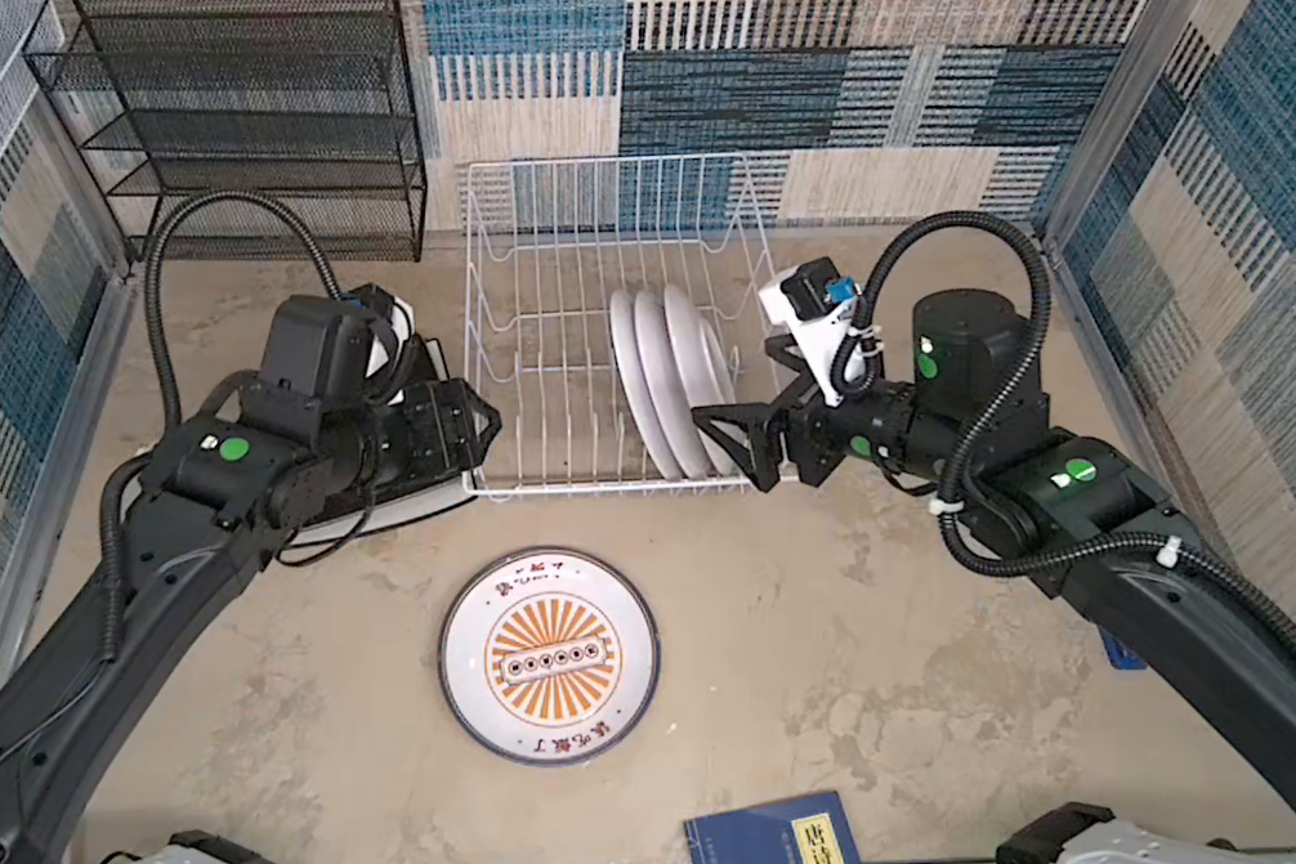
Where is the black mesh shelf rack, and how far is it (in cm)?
(222, 115), 111.7 cm
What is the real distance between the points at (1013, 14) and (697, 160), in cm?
36.6
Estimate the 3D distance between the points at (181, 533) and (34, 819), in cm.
13.8
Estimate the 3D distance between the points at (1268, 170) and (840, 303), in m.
0.556
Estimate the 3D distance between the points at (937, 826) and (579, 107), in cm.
78.9
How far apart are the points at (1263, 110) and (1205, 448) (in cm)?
33.9
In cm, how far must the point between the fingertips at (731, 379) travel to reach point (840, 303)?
13.6
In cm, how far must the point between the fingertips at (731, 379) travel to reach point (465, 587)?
34.7
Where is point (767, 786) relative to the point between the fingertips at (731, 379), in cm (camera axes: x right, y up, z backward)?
4.5, -34.9, -8.1
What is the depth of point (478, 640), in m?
0.895
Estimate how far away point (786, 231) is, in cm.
125.8
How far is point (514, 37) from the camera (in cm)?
105.1
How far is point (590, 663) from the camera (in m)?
0.883
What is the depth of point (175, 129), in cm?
113.1
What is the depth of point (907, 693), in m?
0.872
